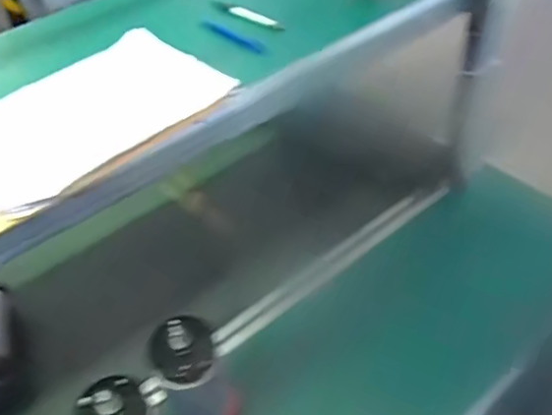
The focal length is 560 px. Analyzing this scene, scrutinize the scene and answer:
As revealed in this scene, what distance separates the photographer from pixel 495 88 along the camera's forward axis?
1026 mm

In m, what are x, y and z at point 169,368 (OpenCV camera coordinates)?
(-0.122, 0.184, 0.648)

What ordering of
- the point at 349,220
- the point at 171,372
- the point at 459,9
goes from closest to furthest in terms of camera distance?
the point at 171,372 → the point at 459,9 → the point at 349,220

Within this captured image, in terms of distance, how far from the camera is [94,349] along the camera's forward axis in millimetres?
1191

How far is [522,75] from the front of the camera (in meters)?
1.000

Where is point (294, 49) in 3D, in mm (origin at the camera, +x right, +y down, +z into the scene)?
(42, -357, 1269)

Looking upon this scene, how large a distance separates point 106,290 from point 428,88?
0.761m

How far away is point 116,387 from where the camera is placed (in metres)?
0.634

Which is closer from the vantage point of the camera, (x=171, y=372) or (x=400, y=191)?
(x=171, y=372)

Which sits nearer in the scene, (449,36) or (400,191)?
(449,36)

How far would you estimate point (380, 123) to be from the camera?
1.127 meters

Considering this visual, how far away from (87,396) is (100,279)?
577 mm

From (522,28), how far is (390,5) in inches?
11.21

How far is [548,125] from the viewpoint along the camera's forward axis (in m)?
1.201

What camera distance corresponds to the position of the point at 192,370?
654 millimetres

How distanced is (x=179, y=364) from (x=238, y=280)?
57.2cm

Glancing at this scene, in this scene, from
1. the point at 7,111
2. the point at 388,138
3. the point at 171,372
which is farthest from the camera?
the point at 388,138

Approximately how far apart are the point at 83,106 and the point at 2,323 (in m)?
0.398

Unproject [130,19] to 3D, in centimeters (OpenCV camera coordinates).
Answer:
(-31.4, -40.6, 120.8)

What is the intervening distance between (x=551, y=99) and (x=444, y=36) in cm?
31.5

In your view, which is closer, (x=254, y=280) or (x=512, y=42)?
(x=512, y=42)

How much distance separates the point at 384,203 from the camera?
4.101 feet

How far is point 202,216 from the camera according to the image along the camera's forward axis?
116.3 centimetres
